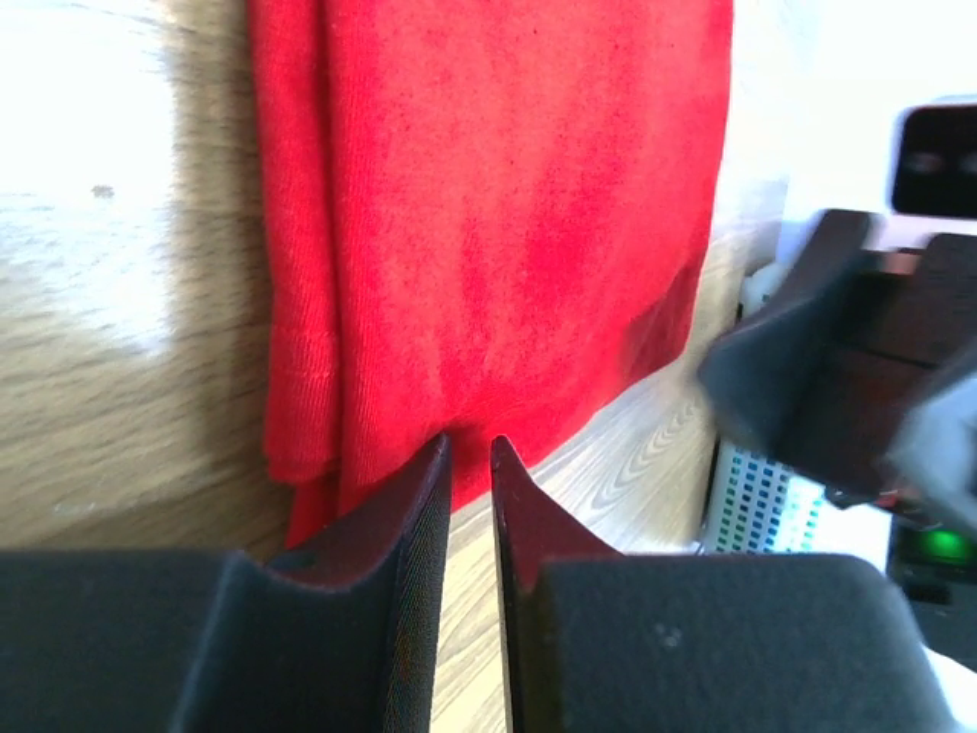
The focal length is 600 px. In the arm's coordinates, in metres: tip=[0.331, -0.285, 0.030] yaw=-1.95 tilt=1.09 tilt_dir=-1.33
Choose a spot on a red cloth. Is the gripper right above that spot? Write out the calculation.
Red cloth: pixel (490, 171)
Where the gripper would land: (415, 434)
Error right in the image ≈ 0.017 m
Error up in the image ≈ 0.066 m
Image right, in the arm's axes = (cos(yaw), sin(yaw)) = (cos(-1.95), sin(-1.95)) = (-0.370, -0.929)
Image up, in the arm's axes = (-sin(yaw), cos(yaw)) = (0.929, -0.370)
Move = error right × image right + error up × image up = 0.017 × (-0.370, -0.929) + 0.066 × (0.929, -0.370) = (0.055, -0.040) m
Target = tip + move = (0.331, -0.285) + (0.055, -0.040) = (0.386, -0.325) m
Length of the move = √(0.055² + (-0.040)²) = 0.068 m
Lined up (within 0.02 m)? 0.068 ≥ 0.02, so no
